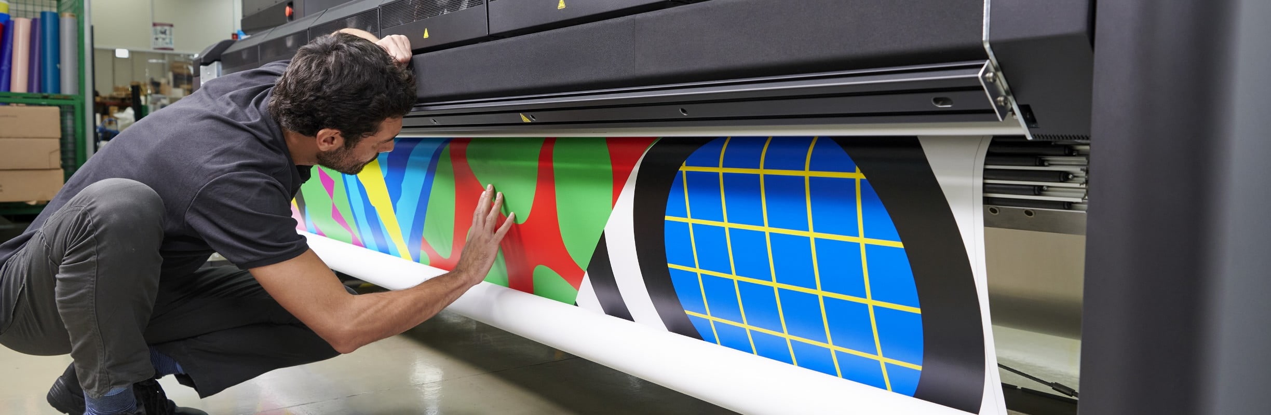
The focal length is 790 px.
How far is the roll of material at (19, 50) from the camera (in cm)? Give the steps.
Opposite edges: (22, 17), (18, 92)
Actual span ≈ 36.6 cm
Apparent span = √((22 - 18)² + (92 - 17)²) = 75 px
Distance from the camera = focal length × actual span / apparent span = 790 × 36.6 / 75 = 385.5 cm
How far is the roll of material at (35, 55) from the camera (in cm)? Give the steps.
Opposite edges: (35, 18), (35, 93)
Actual span ≈ 37.1 cm
Apparent span = 93 - 18 = 75 px
Distance from the camera = focal length × actual span / apparent span = 790 × 37.1 / 75 = 390.8 cm
